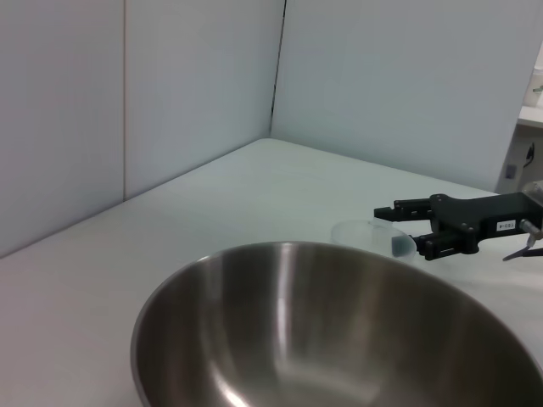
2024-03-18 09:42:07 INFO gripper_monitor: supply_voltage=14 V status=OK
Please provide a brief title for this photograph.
Robotic Workspace with Containers
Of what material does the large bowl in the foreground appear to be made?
The large bowl appears to be made of polished metal, such as stainless steel.
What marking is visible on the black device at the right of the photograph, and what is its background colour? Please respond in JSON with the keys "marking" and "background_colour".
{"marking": "small label", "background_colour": "white"}
The point at 234,184 is how far from the camera? Give it in cm.
Around 71.6 centimeters
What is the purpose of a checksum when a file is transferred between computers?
A checksum is used to verify that the file was not altered or corrupted during the transfer.
depth from camera for the bowl located at 339,338
Give it in cm.
Around 38.6 centimeters
Tell me how far into the scene the point at 209,76 sits, measured from the camera. Give it in cm.
Around 72.4 centimeters
Please determine whether the point at 475,144 is closer to the camera than the point at 91,25. Write 1 for yes and 0 for no.
0
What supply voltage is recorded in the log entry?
14 V
